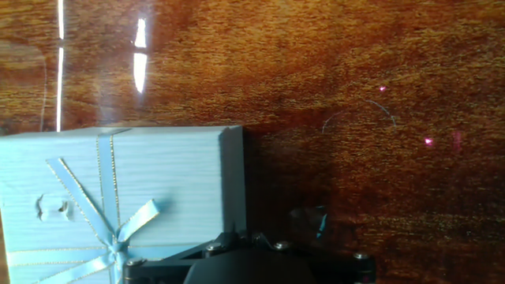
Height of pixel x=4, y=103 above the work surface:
0.00 m.
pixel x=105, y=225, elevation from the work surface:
0.09 m.
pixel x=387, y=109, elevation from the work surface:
0.00 m.
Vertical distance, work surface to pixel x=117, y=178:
0.09 m.
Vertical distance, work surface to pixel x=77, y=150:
0.09 m.
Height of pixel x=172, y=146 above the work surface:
0.08 m.
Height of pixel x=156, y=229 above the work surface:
0.09 m.
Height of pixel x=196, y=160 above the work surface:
0.08 m.
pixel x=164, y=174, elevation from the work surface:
0.08 m.
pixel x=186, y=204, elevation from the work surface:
0.08 m.
